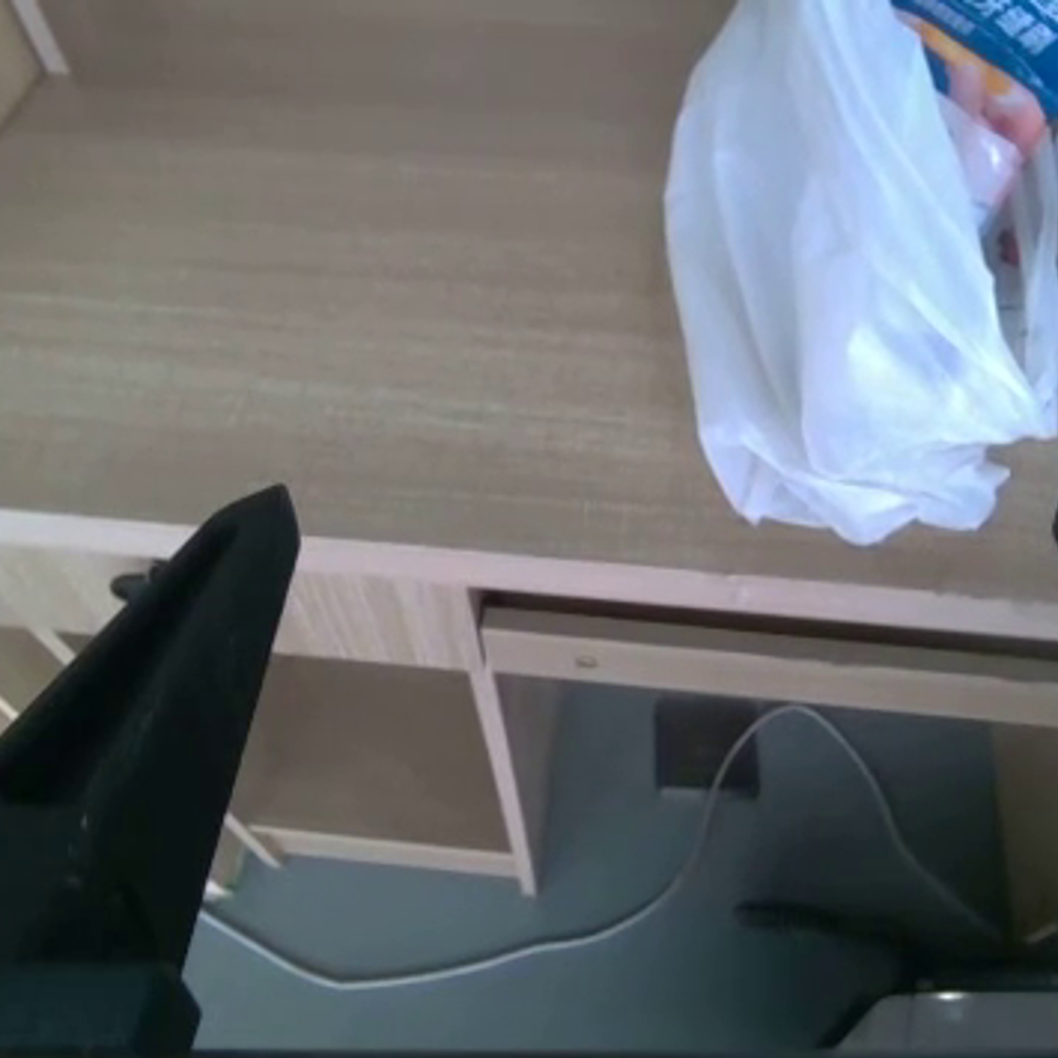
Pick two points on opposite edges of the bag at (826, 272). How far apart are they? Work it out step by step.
Physical span ≈ 16.1 cm
Edges: (675, 272), (1056, 272)
Span in pixels = 1056 − 675 = 381 px
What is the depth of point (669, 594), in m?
0.404
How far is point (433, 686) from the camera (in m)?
0.991
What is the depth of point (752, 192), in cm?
42.3
